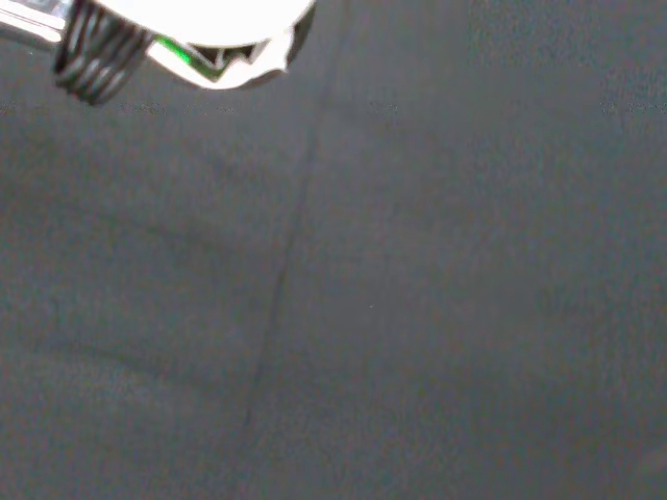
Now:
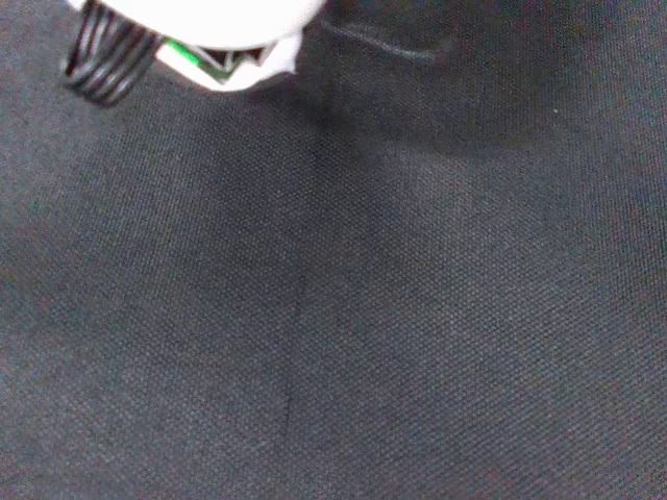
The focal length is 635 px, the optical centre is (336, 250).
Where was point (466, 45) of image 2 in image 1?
[341, 264]
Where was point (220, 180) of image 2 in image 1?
[229, 316]
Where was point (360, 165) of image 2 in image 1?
[288, 316]
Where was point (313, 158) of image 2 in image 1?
[269, 310]
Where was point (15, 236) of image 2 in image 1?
[143, 331]
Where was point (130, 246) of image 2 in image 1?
[190, 341]
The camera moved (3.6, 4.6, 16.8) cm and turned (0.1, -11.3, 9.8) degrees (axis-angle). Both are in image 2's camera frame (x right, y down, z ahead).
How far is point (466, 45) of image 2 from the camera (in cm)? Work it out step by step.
In image 1: (341, 264)
Lens distortion: small
Without the rotation = (341, 264) rotated by (-0.1, 11.3, -9.8) degrees = (470, 253)
Disparity in y = 253 - 45 = 208 px
Pixels from centre = 253 - 250 = 3 px
Depth = (focal length * move down - pixels from centre * move ahead) / disparity = (635 * 4.6 - 3 * 16.8) / 208 = (2921 - 50.4) / 208 = 2870.6 / 208 = 13.8 cm
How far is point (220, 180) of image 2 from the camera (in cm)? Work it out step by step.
In image 1: (229, 316)
Lens distortion: small
Without the rotation = (229, 316) rotated by (-0.1, 11.3, -9.8) degrees = (367, 323)
Disparity in x = 367 - 220 = 147 px
Pixels from centre = 367 - 336 = 31 px
Depth = (focal length * move right - pixels from centre * move ahead) / disparity = (635 * 3.6 - 31 * 16.8) / 147 = (2286 - 520.8) / 147 = 1765.2 / 147 = 12.0 cm
